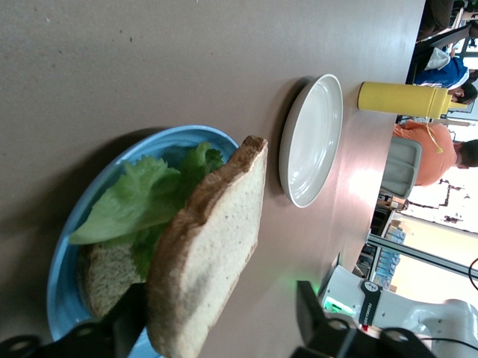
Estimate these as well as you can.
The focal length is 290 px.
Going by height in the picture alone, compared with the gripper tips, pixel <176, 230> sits higher.
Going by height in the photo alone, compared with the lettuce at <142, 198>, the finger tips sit lower.
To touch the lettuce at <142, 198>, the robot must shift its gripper 5 cm to the left, 5 cm up and 1 cm forward.
